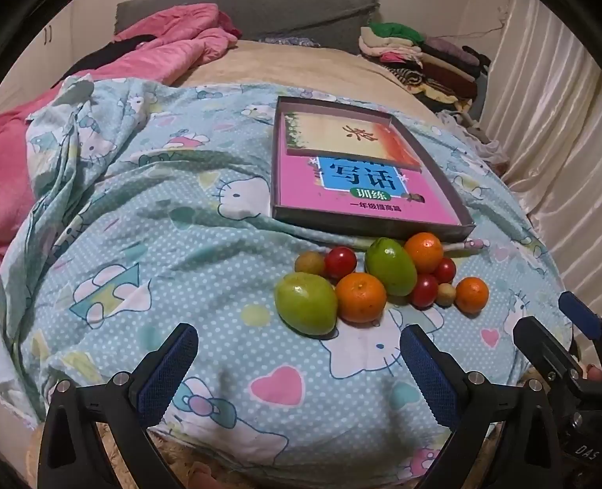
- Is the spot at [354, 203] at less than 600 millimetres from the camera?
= yes
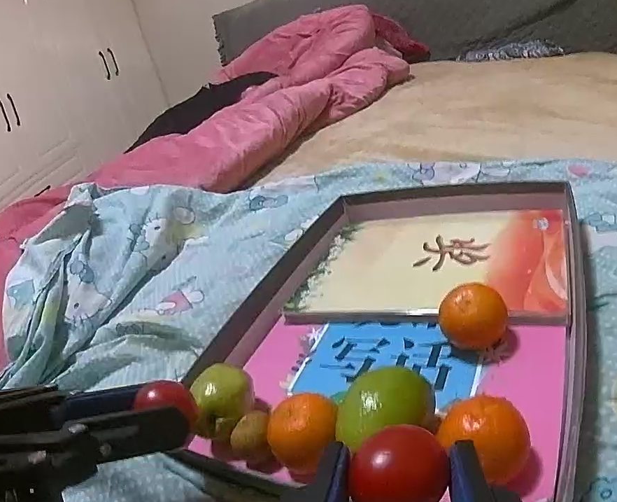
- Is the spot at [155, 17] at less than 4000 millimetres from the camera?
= yes
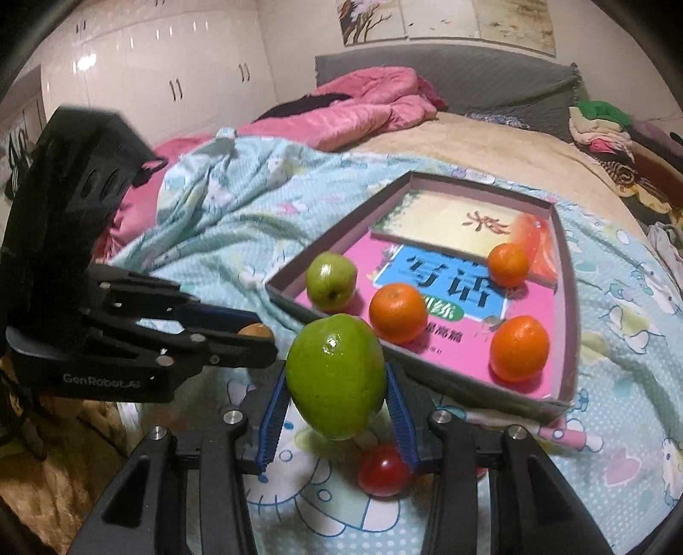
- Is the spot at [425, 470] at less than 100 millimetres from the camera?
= yes
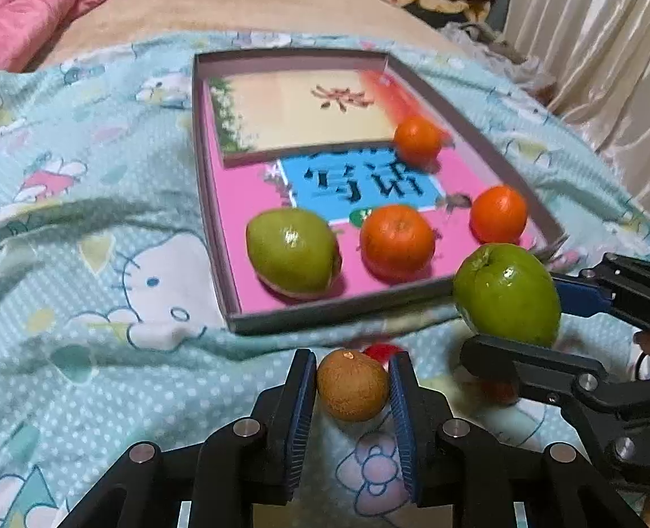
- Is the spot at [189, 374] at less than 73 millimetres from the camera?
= no
